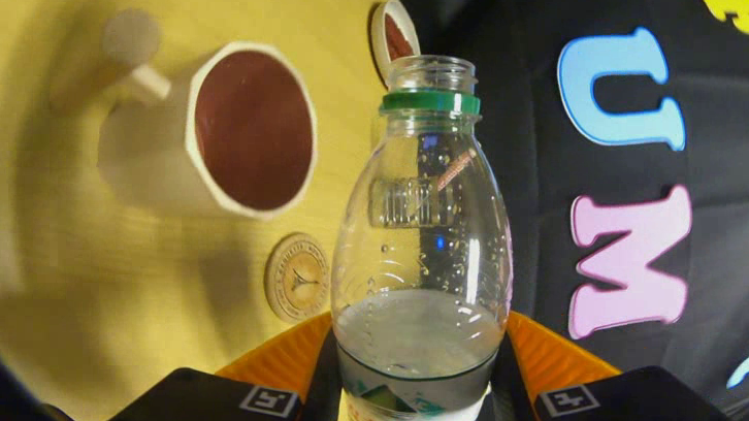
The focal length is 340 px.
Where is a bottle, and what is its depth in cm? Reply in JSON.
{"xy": [424, 253], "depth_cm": 9.3}
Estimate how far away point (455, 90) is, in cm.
10.1
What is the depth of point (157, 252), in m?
0.160
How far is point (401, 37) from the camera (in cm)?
63.4
